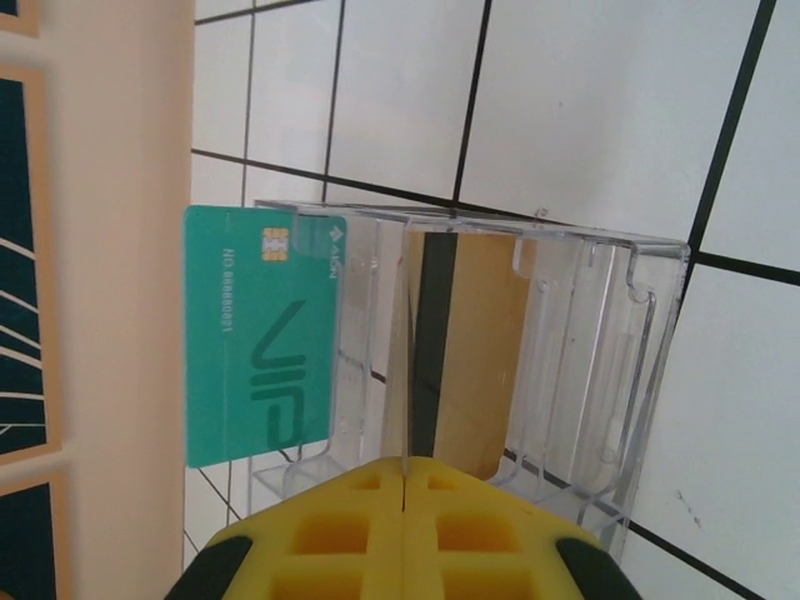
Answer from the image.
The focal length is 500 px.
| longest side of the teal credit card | 8.6 cm |
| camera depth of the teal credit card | 16.1 cm |
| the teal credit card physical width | 5.0 cm |
